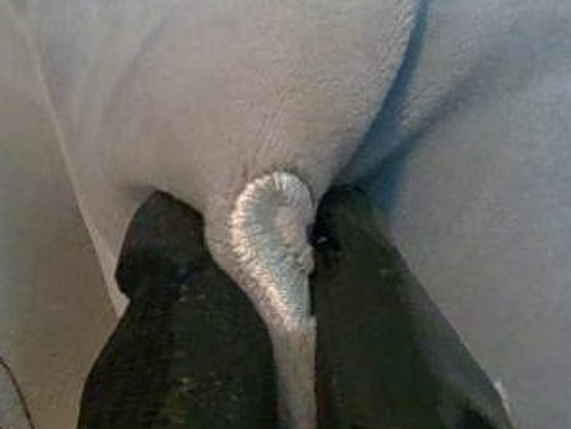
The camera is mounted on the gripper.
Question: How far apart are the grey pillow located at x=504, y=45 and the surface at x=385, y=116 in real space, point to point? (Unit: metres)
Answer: roughly 0.022m

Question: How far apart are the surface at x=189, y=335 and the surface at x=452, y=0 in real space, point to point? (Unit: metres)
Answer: roughly 0.063m

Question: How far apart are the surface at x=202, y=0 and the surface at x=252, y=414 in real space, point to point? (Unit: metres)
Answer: roughly 0.062m

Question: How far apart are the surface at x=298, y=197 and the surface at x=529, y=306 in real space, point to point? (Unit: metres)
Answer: roughly 0.041m

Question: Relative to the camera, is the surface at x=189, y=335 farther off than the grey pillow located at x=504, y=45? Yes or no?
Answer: No.

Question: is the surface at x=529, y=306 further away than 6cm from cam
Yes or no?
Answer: Yes.

